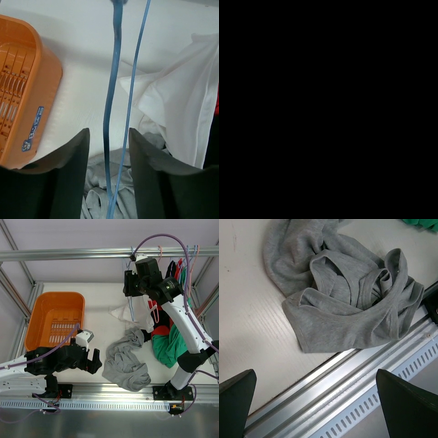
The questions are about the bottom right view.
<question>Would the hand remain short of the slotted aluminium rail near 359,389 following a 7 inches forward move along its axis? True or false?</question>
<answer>false</answer>
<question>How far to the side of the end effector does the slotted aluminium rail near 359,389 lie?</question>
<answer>right 3.1 inches</answer>
